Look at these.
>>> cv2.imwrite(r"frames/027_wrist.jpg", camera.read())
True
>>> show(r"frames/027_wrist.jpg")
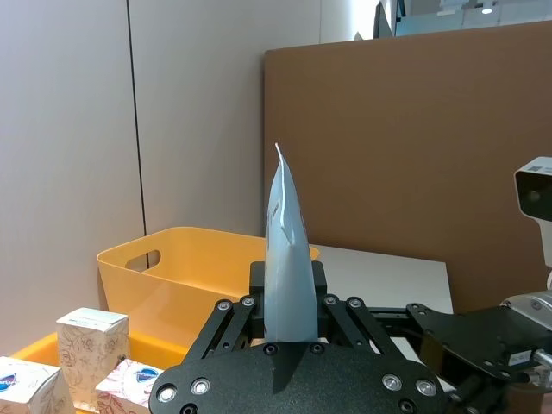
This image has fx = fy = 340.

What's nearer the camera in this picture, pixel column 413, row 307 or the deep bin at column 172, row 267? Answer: pixel column 413, row 307
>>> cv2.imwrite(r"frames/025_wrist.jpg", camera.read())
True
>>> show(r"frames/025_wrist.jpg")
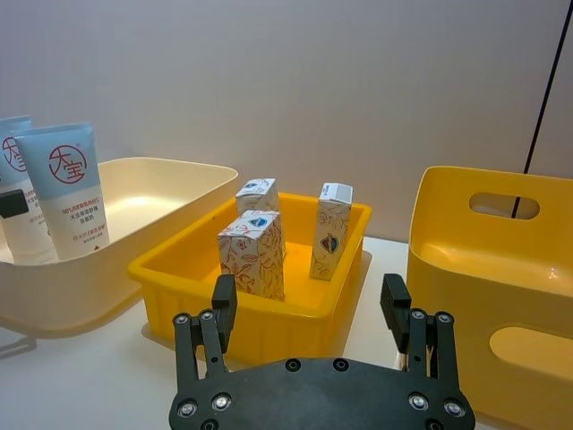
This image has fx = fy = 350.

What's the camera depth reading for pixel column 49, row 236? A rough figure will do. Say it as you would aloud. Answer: four hundred eighteen millimetres
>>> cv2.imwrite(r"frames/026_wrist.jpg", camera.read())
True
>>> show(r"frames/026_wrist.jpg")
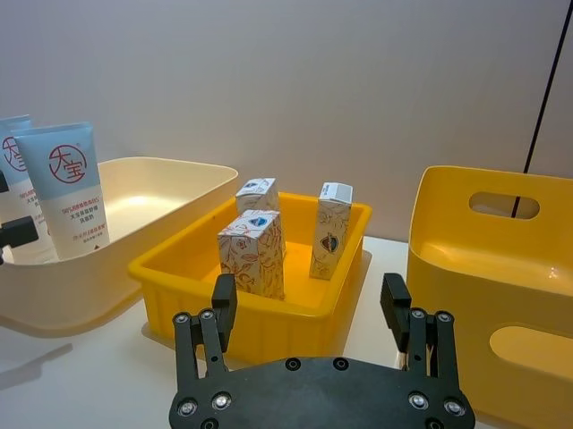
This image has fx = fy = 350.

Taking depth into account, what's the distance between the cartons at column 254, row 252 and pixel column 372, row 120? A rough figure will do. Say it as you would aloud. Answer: two hundred eighty-three millimetres
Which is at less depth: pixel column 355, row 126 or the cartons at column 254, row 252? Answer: the cartons at column 254, row 252
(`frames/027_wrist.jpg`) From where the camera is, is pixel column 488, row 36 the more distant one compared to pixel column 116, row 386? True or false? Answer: true
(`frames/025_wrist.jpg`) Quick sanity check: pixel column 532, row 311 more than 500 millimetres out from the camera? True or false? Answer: false
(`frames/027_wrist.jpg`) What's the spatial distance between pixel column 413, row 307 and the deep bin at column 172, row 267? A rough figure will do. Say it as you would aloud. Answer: four hundred seventy-seven millimetres
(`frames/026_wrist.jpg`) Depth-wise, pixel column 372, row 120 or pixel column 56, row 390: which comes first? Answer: pixel column 56, row 390
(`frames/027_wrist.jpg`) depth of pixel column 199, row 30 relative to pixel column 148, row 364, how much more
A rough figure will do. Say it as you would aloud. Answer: two hundred eighty-three millimetres
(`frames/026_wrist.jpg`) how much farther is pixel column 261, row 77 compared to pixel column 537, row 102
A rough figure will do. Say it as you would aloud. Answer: one hundred three millimetres
